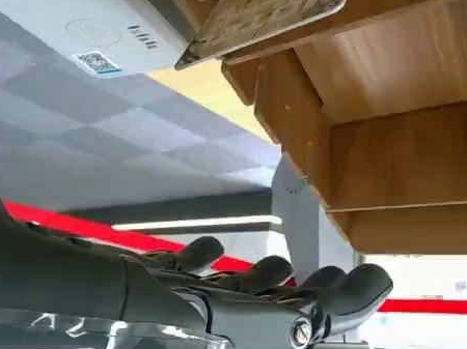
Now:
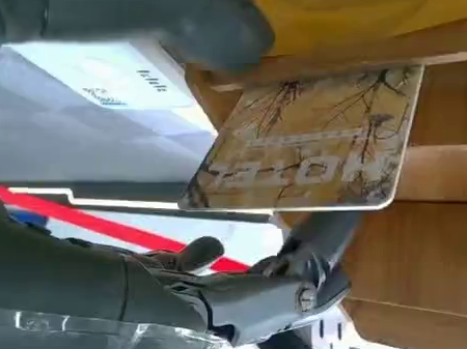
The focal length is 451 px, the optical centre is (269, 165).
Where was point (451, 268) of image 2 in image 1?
[430, 165]
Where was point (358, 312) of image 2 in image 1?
[354, 228]
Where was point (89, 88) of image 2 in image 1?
[83, 55]
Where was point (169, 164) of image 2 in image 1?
[166, 182]
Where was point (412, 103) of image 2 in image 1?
out of view
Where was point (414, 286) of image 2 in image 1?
[398, 187]
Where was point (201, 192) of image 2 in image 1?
[192, 54]
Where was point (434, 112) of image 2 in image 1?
out of view
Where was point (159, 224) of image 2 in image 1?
hidden
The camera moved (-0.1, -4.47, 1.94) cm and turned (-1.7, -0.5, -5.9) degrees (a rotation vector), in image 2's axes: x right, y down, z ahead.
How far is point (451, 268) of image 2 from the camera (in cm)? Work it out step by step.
In image 1: (430, 165)
Lens distortion: small
Without the rotation = (430, 165) rotated by (1.7, 0.5, 5.9) degrees = (434, 168)
Disparity in y = 168 - 268 = -100 px
Pixels from centre = 168 - 165 = 3 px
Depth = (focal length * move down - pixels from centre * move ahead) / disparity = (451 * (-4.47) - 3 * 1.94) / (-100) = (-2015.97 - 5.82) / (-100) = -2021.79 / (-100) = 20.2 cm
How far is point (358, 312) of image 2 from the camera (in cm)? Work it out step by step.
In image 1: (354, 228)
Lens distortion: small
Without the rotation = (354, 228) rotated by (1.7, 0.5, 5.9) degrees = (352, 223)
Disparity in y = 223 - 312 = -89 px
Pixels from centre = 223 - 165 = 58 px
Depth = (focal length * move down - pixels from centre * move ahead) / disparity = (451 * (-4.47) - 58 * 1.94) / (-89) = (-2015.97 - 112.52) / (-89) = -2128.49 / (-89) = 23.9 cm
